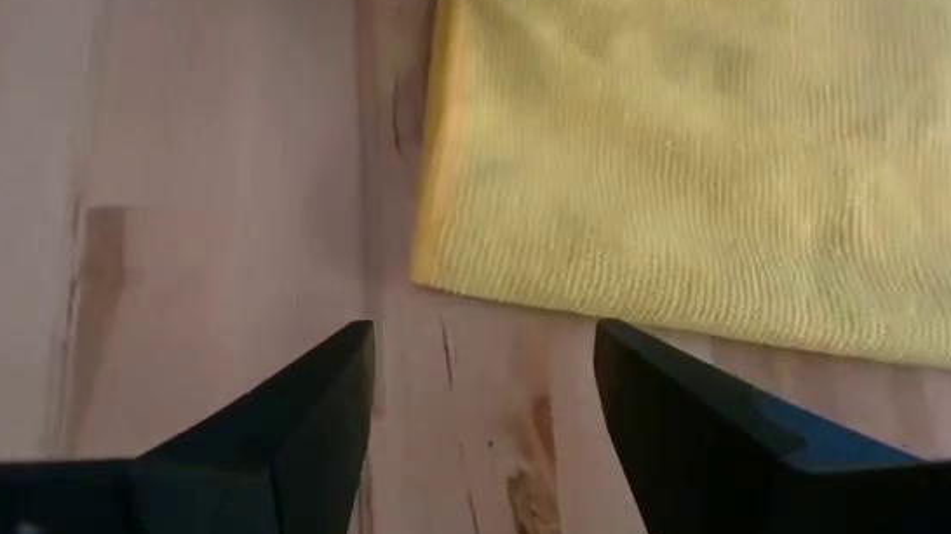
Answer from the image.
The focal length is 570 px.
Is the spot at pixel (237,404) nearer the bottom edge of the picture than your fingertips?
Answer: yes
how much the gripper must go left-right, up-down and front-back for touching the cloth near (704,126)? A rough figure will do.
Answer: 7 centimetres to the right, 3 centimetres up, 7 centimetres forward
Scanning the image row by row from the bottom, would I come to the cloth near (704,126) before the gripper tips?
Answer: no
